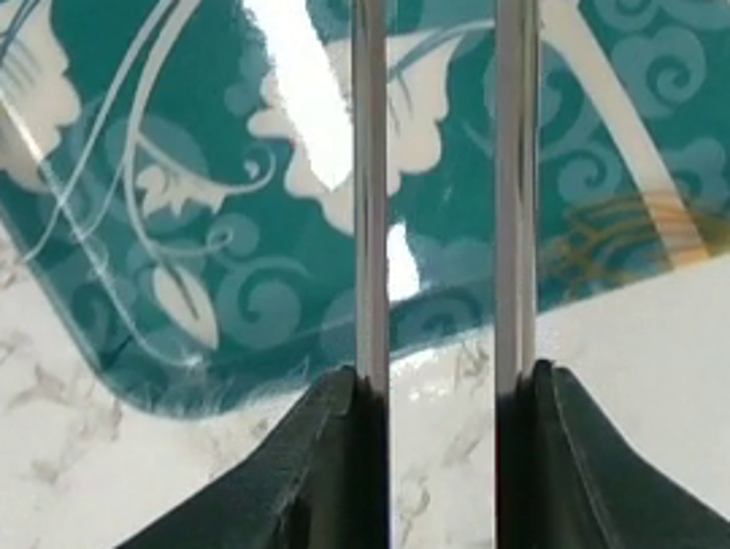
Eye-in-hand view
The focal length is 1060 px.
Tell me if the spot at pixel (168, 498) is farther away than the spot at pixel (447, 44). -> yep
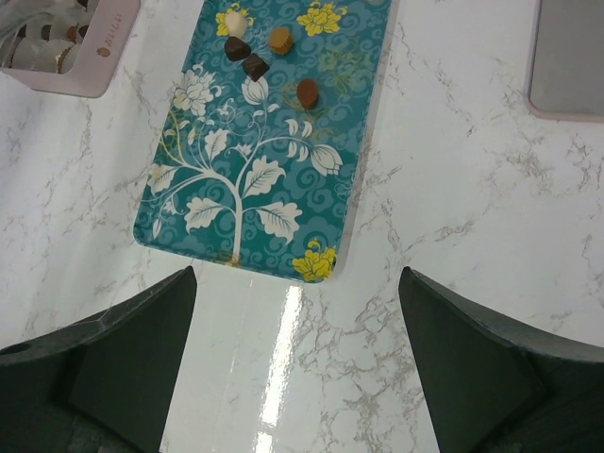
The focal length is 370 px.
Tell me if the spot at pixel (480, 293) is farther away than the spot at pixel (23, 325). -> nope
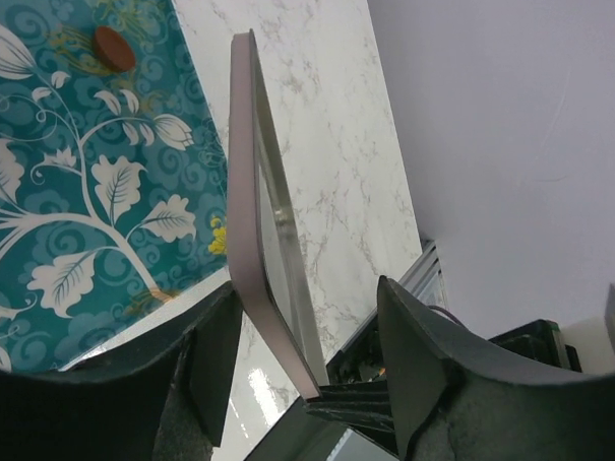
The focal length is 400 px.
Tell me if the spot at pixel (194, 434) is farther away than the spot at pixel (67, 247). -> nope
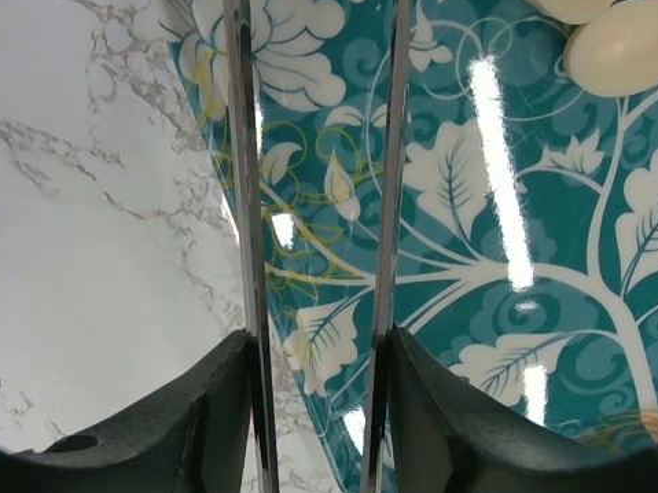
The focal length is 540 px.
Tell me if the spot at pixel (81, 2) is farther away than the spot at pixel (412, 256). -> nope
